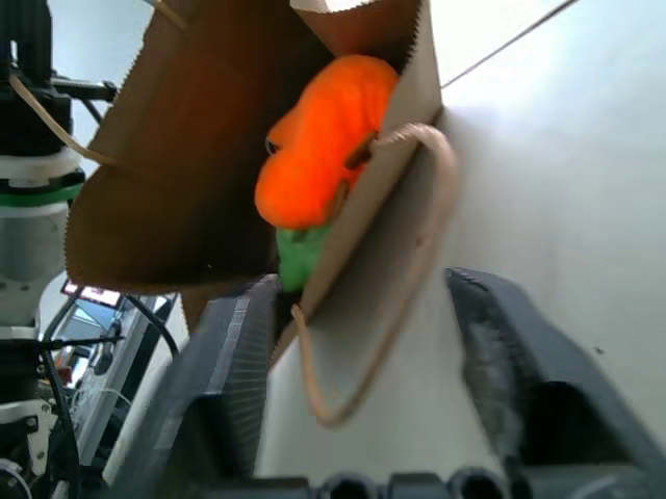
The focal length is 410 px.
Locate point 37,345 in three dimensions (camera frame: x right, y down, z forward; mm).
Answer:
(-215, 71, 300)

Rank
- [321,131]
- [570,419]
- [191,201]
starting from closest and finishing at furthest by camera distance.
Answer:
[570,419] < [321,131] < [191,201]

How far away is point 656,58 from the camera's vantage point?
0.540 feet

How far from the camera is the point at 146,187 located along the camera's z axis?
9.18 inches

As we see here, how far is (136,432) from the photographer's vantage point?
2.38 inches

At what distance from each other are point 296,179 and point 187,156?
86 mm

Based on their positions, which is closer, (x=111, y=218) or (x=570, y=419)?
(x=570, y=419)

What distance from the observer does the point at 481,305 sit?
81 mm

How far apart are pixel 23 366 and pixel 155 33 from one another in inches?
9.86

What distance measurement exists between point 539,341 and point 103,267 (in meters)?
0.231

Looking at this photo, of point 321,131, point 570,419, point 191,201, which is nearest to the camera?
point 570,419

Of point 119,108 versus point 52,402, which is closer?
point 119,108

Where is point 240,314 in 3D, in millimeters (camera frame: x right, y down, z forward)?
(-16, 12, 76)

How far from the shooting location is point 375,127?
7.42 inches

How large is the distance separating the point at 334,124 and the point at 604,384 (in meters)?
0.153

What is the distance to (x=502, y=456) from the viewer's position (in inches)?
2.89

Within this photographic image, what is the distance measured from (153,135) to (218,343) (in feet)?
0.611

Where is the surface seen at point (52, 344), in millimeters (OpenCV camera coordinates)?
(-211, 73, 311)

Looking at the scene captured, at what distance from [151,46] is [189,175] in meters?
0.075

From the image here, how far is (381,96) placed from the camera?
186 millimetres

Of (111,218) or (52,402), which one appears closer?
(111,218)

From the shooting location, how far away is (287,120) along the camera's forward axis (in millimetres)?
212

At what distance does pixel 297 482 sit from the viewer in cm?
5.8
